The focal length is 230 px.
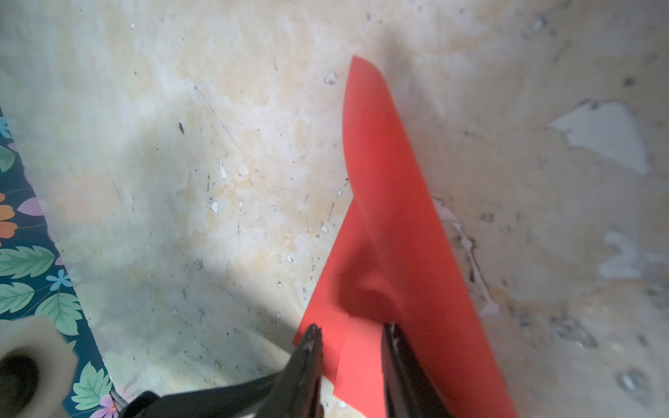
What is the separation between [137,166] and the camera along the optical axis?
179 mm

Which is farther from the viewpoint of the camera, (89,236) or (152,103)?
(89,236)

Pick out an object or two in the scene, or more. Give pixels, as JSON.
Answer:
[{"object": "paper", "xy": [391, 217]}]

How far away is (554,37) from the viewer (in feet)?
0.183

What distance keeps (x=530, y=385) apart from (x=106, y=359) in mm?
618

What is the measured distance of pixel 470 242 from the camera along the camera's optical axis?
75 millimetres

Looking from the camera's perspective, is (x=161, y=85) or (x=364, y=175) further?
(x=161, y=85)

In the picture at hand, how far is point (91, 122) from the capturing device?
8.02 inches

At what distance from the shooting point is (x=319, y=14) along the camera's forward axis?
0.268 feet

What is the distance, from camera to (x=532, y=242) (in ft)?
0.221

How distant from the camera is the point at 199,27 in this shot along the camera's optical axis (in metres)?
0.112

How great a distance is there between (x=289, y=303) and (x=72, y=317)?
581 mm

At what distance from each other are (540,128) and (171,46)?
0.557 ft

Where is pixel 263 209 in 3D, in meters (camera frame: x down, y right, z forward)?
(0.003, -0.041, 0.119)

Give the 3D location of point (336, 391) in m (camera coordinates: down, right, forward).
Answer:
(0.087, -0.004, 0.116)

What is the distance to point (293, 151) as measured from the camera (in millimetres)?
101

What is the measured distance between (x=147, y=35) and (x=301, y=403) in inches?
7.43

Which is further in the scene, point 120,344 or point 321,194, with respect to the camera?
point 120,344
